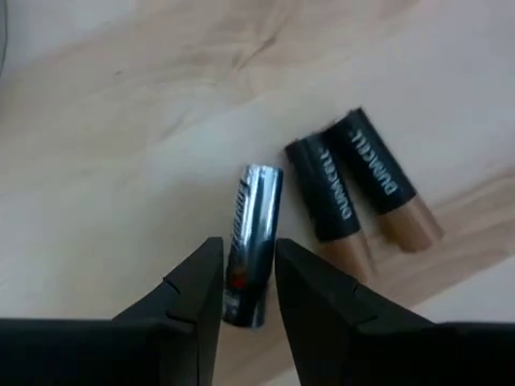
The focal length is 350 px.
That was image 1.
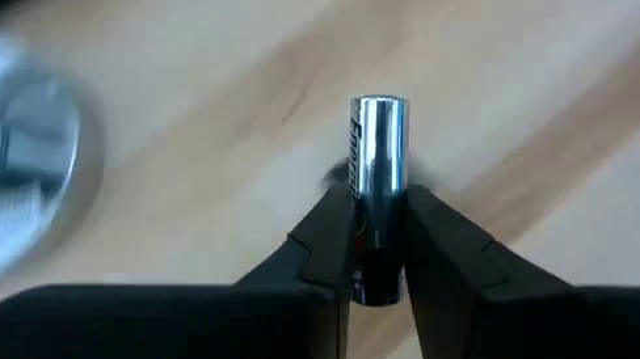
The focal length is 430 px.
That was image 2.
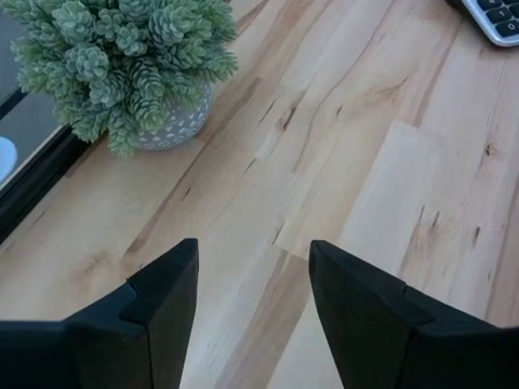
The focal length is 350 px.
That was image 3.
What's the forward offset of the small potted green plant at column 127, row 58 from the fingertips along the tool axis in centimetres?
14.7
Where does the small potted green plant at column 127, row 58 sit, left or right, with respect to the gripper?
left
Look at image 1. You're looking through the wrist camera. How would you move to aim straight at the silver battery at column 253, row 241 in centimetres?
right: 0.1, up: 0.6
